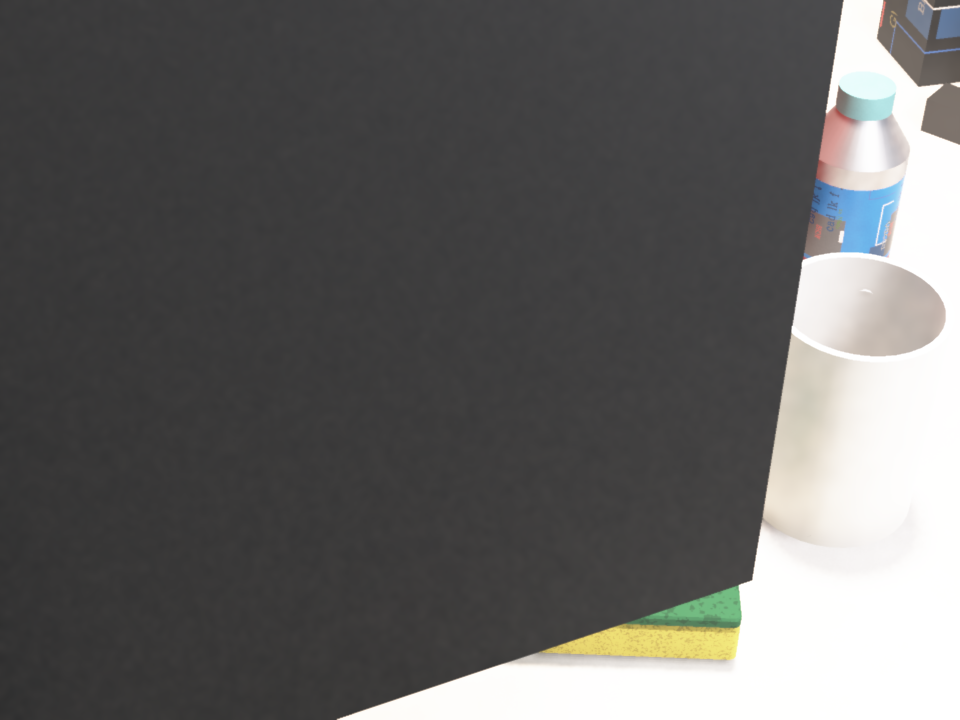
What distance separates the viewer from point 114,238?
398mm

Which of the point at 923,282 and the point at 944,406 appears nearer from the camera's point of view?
the point at 923,282

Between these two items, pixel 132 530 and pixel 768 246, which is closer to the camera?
pixel 132 530

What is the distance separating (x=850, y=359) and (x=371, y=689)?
0.822ft

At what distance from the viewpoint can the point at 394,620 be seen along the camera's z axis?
0.530m

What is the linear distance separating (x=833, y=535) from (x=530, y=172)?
0.348 m

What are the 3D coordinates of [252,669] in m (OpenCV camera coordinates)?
(-0.075, 0.102, 0.517)

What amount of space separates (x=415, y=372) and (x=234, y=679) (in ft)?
0.422

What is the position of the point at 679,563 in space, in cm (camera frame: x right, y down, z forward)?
(7.3, 7.5, 57.5)

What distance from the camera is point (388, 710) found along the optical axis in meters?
0.657

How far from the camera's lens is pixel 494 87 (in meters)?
0.416

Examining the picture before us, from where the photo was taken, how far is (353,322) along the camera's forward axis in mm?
445

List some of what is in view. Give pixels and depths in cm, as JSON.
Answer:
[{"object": "bottle", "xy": [859, 170], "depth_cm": 82.5}]

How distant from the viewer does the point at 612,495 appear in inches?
21.12

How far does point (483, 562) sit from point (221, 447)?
11.6cm

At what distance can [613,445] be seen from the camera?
1.710ft

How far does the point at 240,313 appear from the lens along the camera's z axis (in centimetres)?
42.8

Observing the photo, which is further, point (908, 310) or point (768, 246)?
point (908, 310)
